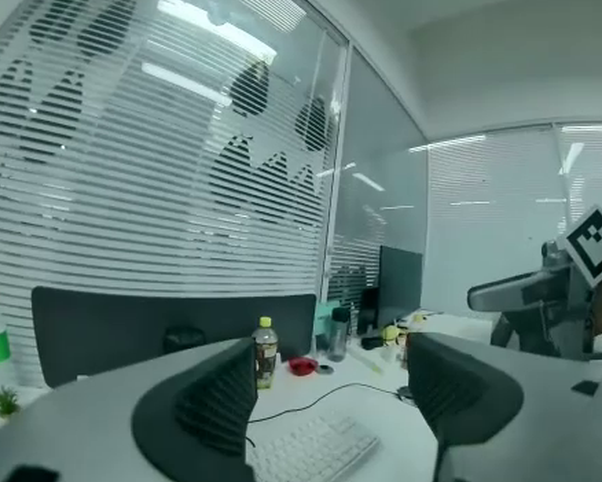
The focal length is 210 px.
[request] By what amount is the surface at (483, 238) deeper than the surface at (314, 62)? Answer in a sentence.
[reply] It's 454 mm deeper.
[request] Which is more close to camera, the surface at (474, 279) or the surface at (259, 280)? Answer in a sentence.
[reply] The surface at (259, 280) is the nearer one.
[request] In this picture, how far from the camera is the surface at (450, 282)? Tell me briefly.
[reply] 1413 mm or so.
